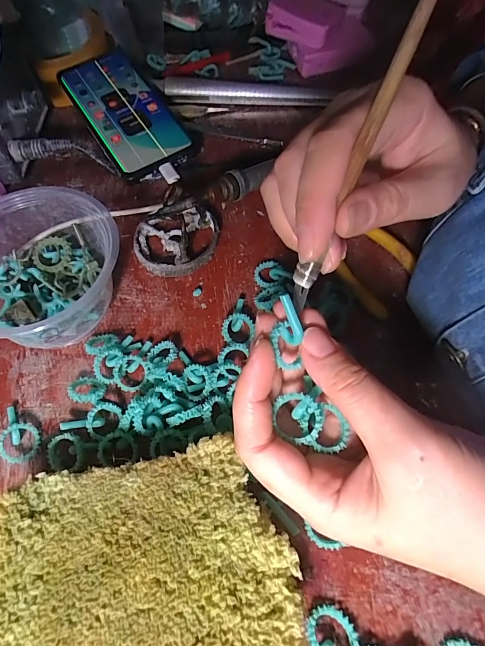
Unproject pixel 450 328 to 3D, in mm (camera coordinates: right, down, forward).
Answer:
(107, 2, 222)

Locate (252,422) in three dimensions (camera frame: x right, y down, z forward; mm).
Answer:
(2, 42, 164)

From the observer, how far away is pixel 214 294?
0.282 metres

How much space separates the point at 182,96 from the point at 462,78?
7.456 feet

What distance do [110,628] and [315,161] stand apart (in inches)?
8.19

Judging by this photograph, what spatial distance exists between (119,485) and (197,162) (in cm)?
28.7

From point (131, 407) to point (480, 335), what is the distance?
185 millimetres

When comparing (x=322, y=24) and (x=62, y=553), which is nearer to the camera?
(x=62, y=553)

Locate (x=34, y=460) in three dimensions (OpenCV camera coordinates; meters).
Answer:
(-0.131, 0.085, 0.219)

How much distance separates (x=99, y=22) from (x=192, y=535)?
50.5cm

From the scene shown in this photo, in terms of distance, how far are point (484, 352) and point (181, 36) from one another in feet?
1.478

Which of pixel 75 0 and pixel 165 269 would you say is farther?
pixel 75 0

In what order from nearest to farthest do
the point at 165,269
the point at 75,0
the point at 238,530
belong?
the point at 238,530
the point at 165,269
the point at 75,0

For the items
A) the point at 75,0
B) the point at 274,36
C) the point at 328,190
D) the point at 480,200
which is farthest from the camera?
the point at 274,36

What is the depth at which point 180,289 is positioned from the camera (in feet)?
0.928

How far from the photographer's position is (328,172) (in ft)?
0.511

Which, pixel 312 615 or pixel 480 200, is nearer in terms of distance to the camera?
pixel 312 615

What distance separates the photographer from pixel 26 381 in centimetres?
24.0

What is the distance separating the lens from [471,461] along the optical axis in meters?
0.145

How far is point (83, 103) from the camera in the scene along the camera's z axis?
0.342 meters

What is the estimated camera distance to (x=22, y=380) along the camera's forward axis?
24.0 cm

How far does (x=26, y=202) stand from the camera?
241 millimetres

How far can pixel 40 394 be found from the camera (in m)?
0.237
